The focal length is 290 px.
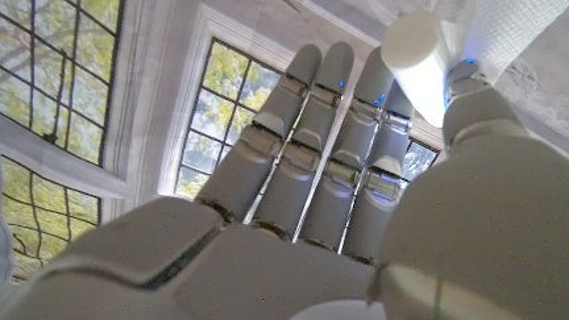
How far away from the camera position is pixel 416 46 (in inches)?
3.89

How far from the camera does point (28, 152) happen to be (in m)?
0.558

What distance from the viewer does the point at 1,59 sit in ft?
1.636

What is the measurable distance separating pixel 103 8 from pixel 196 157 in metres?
0.218

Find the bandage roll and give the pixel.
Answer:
[420,58]

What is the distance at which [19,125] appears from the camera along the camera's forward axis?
541 millimetres

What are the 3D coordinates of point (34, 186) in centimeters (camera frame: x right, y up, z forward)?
(-42.2, -4.5, 58.7)

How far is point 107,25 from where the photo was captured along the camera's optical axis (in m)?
0.455

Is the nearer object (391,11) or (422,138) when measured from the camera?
(391,11)

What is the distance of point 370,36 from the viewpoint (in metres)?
0.421

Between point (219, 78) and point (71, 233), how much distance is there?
446mm

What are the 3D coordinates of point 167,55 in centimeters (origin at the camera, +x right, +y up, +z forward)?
(-16.0, 13.6, 45.9)

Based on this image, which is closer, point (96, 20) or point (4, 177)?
point (96, 20)

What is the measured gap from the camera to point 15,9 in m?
0.466

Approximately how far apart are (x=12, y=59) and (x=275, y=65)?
0.373 m

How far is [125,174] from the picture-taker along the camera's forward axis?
1.805 ft

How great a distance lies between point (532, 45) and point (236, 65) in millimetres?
464

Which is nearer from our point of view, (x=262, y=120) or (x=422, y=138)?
(x=262, y=120)
